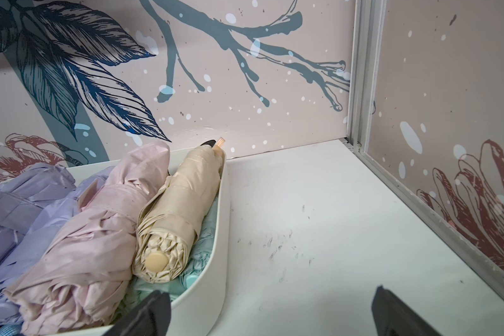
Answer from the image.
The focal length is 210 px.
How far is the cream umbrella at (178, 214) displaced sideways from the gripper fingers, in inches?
left by 3.0 inches
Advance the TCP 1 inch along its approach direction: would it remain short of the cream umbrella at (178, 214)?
yes
